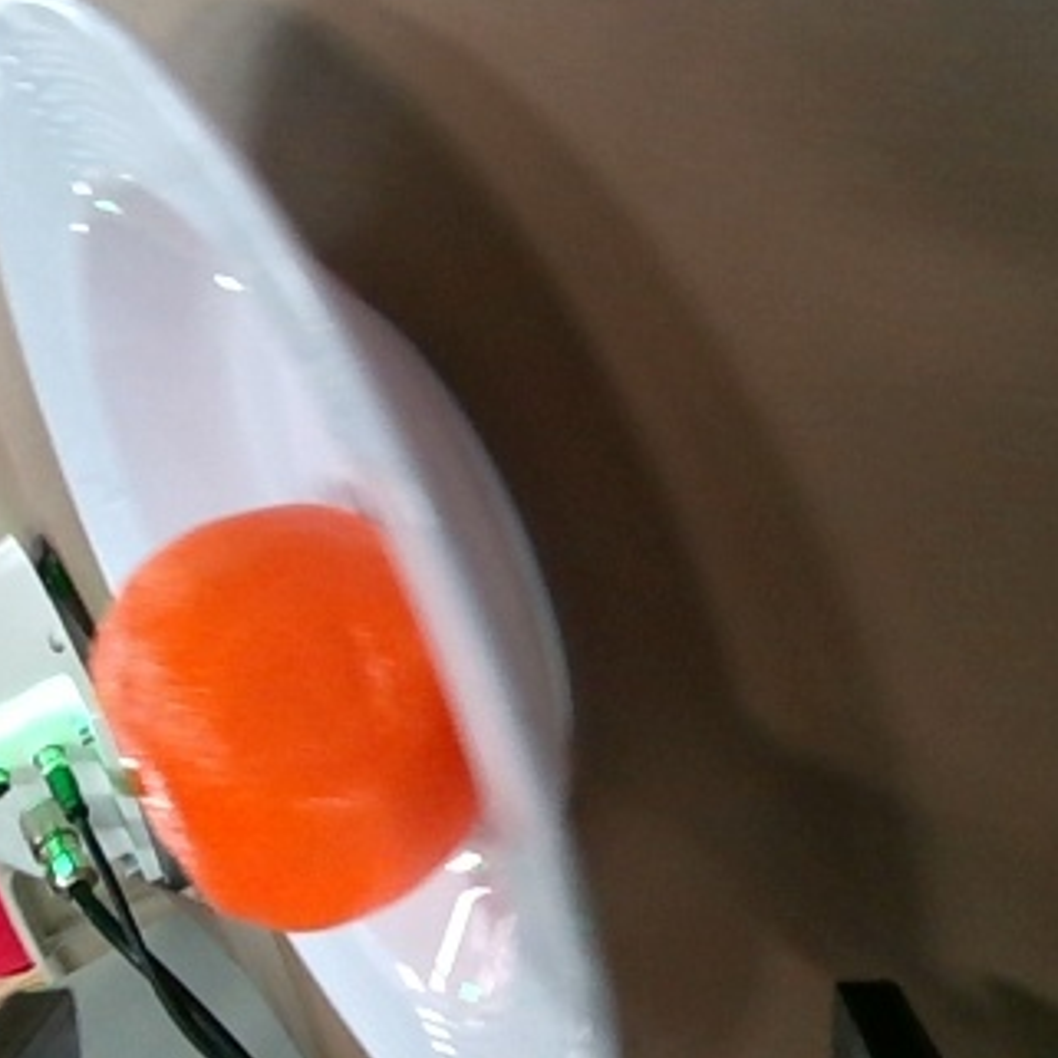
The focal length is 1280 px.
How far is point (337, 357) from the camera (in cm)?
13.3
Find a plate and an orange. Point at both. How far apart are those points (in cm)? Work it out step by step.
Plate: pixel (212, 377), depth ≈ 25.6 cm
Orange: pixel (262, 667), depth ≈ 20.1 cm
Gap in the image plane ≈ 5.7 cm
Depth gap = 25.6 - 20.1 = 5.5 cm
Distance = √(gap in the image plane² + depth gap²) = √(5.7² + 5.5²) = 7.9 cm
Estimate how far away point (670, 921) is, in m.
0.207
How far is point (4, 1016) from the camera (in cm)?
13.9
